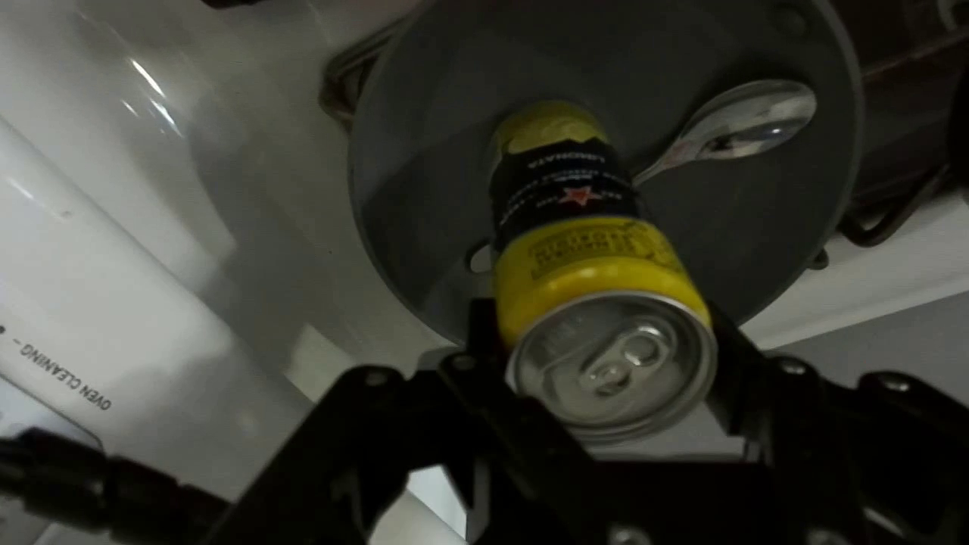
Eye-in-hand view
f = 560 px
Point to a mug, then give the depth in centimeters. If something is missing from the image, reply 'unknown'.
unknown
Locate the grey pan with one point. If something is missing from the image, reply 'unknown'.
(x=743, y=221)
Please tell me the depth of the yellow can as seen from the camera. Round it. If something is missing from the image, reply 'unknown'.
15 cm
